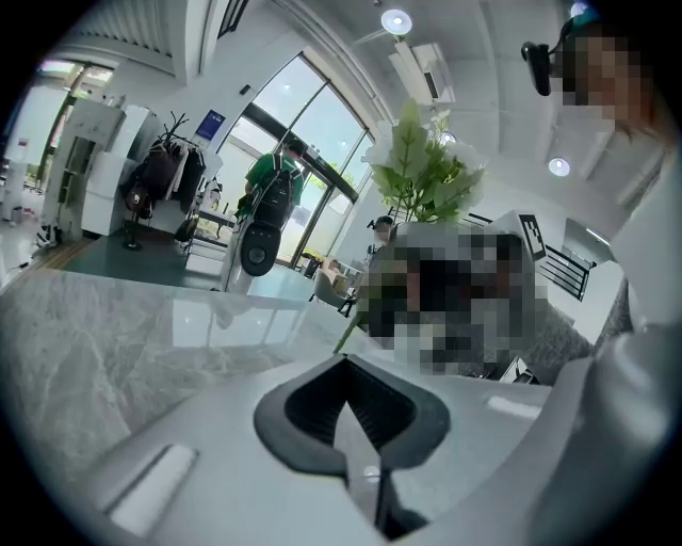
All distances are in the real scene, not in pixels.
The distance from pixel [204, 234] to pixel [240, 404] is 2.4 m.
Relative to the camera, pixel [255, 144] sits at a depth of 2.3 m.
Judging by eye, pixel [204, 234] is 1.7 m from the camera.
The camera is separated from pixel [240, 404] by 0.2 m.
